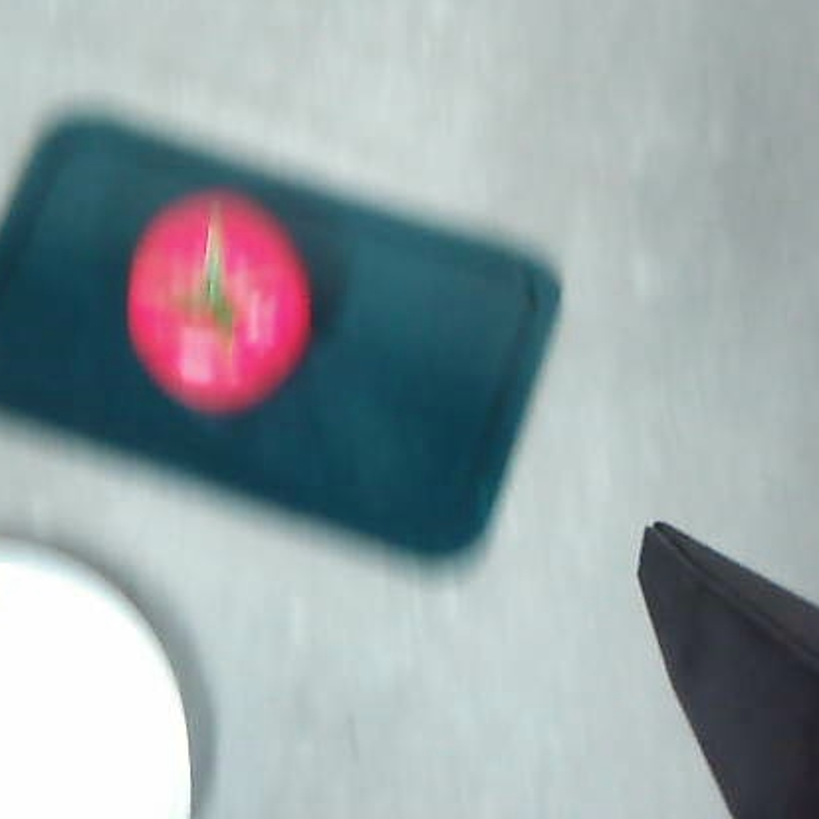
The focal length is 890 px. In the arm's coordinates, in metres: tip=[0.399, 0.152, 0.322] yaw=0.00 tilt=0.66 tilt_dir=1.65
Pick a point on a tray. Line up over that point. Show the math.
Tray: at (455, 443)
Going straight down, the gripper lands at: (344, 587)
Gap right in the picture ≈ 0.051 m
Gap up in the picture ≈ 0.064 m
Picture right, in the arm's axes = (cos(yaw), sin(yaw)) = (cos(0.00), sin(0.00)) = (1.000, 0.000)
Picture up, in the arm's axes = (-sin(yaw), cos(yaw)) = (0.000, 1.000)
Move = gap right × picture right + gap up × picture up = 0.051 × (1.000, 0.000) + 0.064 × (0.000, 1.000) = (0.051, 0.064) m
New position = tip + move = (0.399, 0.152) + (0.051, 0.064) = (0.450, 0.216) m
Distance to move = √(0.051² + 0.064²) = 0.082 m
Lined up to begin with (within 0.02 m)? 0.082 ≥ 0.02, so no
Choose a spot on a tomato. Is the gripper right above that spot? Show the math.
Tomato: at (219, 300)
Going straight down, the gripper lands at: (344, 587)
Gap right in the picture ≈ -0.049 m
Gap up in the picture ≈ 0.107 m
Picture right, in the arm's axes = (cos(yaw), sin(yaw)) = (cos(0.00), sin(0.00)) = (1.000, 0.000)
Picture up, in the arm's axes = (-sin(yaw), cos(yaw)) = (0.000, 1.000)
Move = gap right × picture right + gap up × picture up = -0.049 × (1.000, 0.000) + 0.107 × (0.000, 1.000) = (-0.049, 0.107) m
New position = tip + move = (0.399, 0.152) + (-0.049, 0.107) = (0.350, 0.259) m
Distance to move = √((-0.049)² + 0.107²) = 0.118 m
Lined up (within 0.02 m)? 0.118 ≥ 0.02, so no
